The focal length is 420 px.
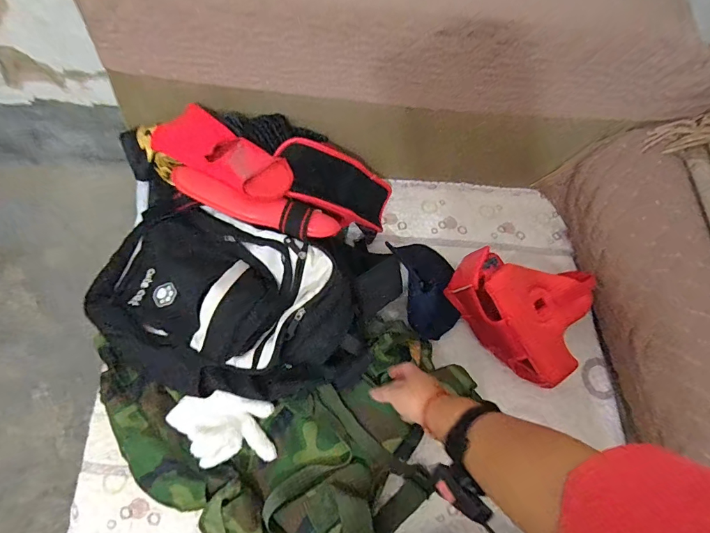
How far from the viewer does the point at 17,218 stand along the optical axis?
4.392 ft

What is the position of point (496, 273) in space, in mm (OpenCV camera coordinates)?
(276, 14, 821)

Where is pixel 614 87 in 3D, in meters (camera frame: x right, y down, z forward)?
(0.617, -0.425, 0.996)

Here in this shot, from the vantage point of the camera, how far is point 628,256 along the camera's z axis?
0.84 meters

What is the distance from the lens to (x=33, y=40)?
1.02 metres

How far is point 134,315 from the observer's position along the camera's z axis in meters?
0.71

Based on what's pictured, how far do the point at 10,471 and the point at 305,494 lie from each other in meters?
0.96

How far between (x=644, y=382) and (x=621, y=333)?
113 millimetres

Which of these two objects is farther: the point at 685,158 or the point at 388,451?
the point at 685,158

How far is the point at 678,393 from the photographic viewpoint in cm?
74.2

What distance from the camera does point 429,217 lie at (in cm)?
104.3

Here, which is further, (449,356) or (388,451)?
(449,356)

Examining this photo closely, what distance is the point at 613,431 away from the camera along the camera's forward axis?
0.86 m

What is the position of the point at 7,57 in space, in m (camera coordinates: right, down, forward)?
(-0.903, -0.542, 1.089)

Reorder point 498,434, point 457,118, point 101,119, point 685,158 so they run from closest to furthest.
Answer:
1. point 498,434
2. point 685,158
3. point 457,118
4. point 101,119

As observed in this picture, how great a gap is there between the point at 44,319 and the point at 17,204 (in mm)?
397

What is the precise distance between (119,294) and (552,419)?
867mm

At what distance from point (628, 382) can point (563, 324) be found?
187 mm

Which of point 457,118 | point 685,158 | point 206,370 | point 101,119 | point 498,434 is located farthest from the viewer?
point 101,119

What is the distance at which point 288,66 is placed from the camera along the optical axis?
891mm

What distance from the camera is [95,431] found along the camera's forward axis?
0.76 m

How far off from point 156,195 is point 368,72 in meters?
0.55

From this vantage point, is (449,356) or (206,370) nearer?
(206,370)
